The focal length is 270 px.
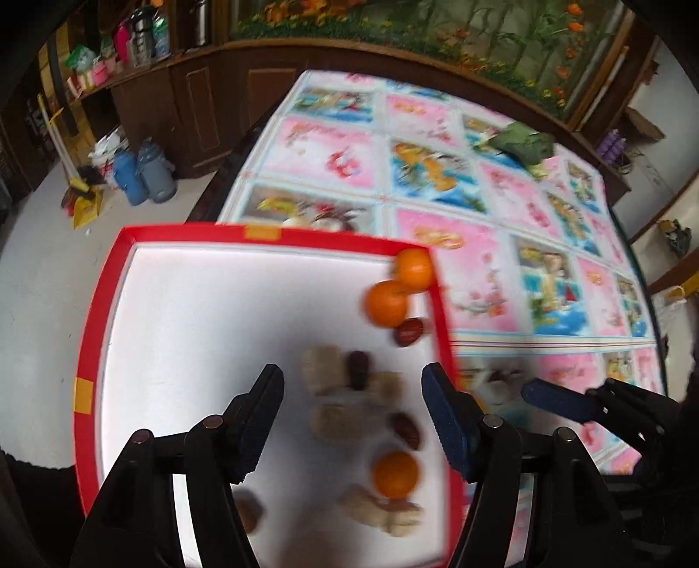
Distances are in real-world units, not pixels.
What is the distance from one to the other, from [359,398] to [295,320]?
0.07 meters

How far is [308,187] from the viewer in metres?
0.25

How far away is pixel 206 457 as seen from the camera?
0.06 metres

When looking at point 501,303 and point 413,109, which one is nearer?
point 501,303

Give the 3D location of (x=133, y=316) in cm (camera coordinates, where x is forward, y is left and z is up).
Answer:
(15.4, 16.9, -1.3)

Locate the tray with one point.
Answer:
(100,305)

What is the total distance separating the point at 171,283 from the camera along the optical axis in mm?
172

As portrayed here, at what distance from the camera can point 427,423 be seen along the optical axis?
0.17m

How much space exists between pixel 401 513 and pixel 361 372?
9.5 centimetres

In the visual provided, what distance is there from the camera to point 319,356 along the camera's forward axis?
153 mm

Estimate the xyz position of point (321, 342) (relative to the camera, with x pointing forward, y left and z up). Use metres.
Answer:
(0.181, 0.022, -0.030)

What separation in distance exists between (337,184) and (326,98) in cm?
23.2

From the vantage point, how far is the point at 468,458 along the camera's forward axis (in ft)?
0.21

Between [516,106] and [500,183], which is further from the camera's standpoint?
[516,106]

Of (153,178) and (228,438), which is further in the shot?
(153,178)

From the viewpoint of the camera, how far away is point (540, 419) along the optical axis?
0.19 metres

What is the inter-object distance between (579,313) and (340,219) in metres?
0.31

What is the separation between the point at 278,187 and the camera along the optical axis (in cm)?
24.2
